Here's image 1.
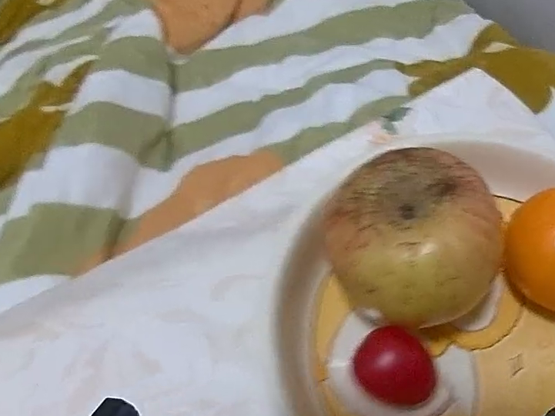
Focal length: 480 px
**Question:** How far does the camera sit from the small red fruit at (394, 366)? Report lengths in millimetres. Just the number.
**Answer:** 173

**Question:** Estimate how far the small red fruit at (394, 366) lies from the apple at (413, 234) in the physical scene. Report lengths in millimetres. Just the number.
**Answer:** 50

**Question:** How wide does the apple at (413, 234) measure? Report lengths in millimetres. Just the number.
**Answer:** 65

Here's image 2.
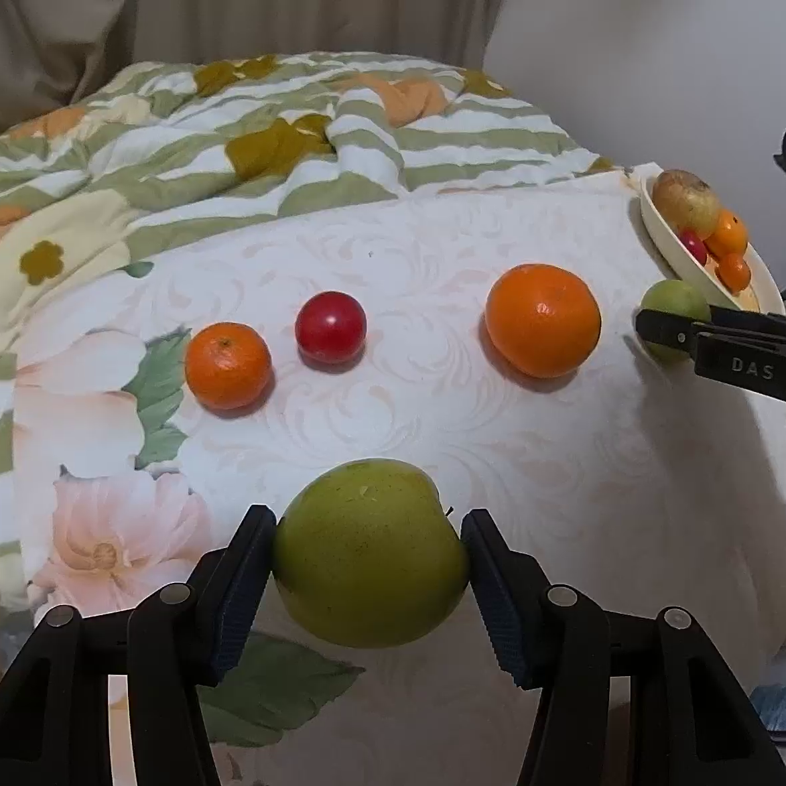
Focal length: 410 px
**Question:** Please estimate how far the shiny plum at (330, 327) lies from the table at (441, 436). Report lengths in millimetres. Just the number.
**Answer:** 66

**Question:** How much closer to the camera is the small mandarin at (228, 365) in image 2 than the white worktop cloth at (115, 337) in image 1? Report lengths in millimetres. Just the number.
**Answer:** 57

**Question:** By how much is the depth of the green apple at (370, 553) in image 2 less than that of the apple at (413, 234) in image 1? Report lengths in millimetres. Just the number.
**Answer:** 66

